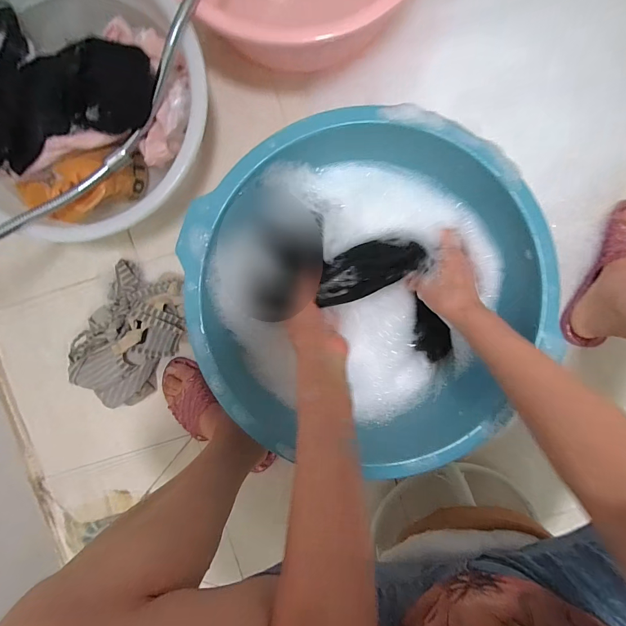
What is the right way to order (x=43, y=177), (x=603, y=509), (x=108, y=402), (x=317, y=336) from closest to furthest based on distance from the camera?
(x=603, y=509), (x=317, y=336), (x=43, y=177), (x=108, y=402)

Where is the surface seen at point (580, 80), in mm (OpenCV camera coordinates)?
(382, -331, 494)

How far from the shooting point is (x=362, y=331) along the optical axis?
45.0cm

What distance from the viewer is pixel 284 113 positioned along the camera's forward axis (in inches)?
22.11

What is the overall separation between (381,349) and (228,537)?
42.4 cm

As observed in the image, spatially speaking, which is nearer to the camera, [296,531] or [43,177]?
[296,531]

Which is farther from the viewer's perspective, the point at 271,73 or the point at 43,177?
the point at 271,73

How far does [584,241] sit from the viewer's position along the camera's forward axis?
0.529 metres

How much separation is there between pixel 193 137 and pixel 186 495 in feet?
1.335

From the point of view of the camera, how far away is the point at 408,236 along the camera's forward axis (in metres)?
0.430

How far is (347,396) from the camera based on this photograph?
0.332 m

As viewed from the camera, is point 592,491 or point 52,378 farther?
point 52,378

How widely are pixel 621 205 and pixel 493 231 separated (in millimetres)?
280

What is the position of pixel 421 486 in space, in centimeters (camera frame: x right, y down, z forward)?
(18.1, 28.9, 57.6)

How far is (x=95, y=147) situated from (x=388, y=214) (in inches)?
15.84

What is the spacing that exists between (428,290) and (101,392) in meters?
0.484

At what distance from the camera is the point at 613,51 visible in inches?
19.03

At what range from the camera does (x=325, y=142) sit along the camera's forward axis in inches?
15.75

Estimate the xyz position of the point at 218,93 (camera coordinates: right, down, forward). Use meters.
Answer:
(-0.146, -0.337, 0.532)

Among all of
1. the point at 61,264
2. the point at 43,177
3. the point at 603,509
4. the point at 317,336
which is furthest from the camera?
the point at 61,264

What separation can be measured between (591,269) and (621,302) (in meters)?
0.076

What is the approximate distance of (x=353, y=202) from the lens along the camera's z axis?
432 mm

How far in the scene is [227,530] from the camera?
586mm
